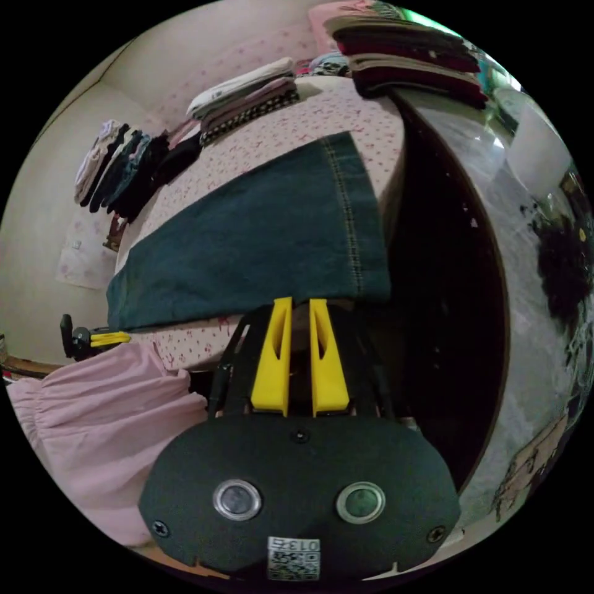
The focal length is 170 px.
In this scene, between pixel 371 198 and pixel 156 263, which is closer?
pixel 371 198

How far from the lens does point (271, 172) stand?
309 millimetres

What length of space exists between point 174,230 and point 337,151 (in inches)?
18.88

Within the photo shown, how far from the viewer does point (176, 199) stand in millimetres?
510

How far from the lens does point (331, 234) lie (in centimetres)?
25.0

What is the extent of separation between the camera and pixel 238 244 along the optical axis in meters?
0.32

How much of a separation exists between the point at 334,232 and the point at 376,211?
75 millimetres

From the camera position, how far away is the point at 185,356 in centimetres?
33.6

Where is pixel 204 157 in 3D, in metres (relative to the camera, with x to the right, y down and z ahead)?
(-0.390, -0.599, 0.509)

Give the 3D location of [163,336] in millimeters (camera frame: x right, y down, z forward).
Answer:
(-370, 96, 383)

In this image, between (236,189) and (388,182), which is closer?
(388,182)

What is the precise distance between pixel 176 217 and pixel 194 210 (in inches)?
3.97

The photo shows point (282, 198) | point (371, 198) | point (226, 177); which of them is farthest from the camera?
point (226, 177)

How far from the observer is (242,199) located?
0.33 m

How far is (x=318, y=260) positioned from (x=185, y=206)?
522 mm

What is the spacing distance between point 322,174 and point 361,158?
8.2 centimetres

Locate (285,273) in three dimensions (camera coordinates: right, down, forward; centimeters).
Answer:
(-2.0, -4.5, 27.3)

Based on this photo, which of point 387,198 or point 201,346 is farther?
point 201,346

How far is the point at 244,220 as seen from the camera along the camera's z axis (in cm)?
31.9

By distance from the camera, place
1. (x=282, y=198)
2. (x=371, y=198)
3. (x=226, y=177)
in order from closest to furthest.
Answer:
(x=371, y=198) → (x=282, y=198) → (x=226, y=177)

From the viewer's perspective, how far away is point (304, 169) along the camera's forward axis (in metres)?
0.28

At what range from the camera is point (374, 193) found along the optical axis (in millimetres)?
231

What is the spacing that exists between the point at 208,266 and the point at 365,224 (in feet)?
1.03
